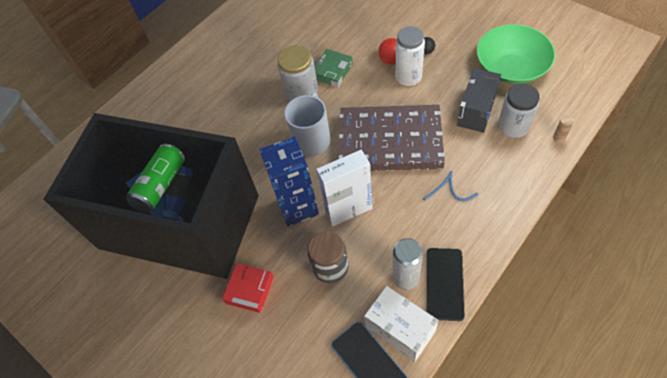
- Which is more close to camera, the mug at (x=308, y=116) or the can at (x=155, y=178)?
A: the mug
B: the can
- B
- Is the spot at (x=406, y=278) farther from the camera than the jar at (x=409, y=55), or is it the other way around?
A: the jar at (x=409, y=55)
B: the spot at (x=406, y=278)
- A
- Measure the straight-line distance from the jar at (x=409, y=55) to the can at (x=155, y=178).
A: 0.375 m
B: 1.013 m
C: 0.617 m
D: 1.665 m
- C
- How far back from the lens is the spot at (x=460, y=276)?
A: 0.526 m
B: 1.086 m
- B
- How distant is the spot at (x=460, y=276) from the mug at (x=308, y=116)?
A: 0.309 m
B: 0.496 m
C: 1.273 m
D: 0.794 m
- B
